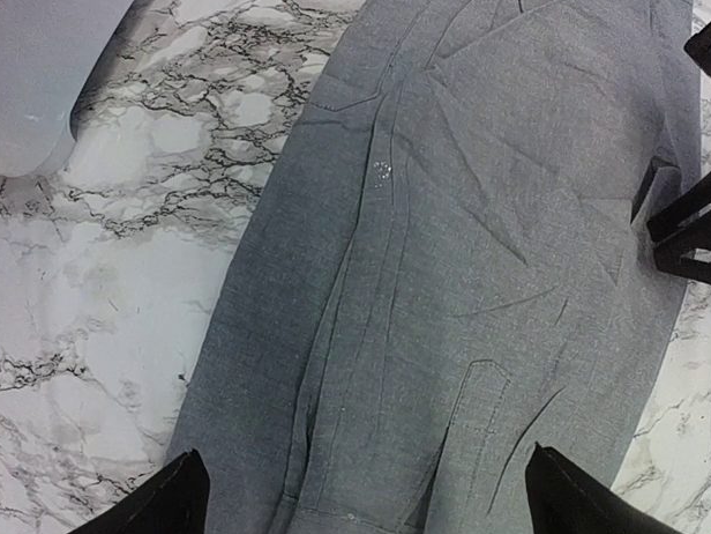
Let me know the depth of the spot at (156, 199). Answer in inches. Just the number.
7.5

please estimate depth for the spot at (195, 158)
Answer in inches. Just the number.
7.5

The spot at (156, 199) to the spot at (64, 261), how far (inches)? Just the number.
2.8

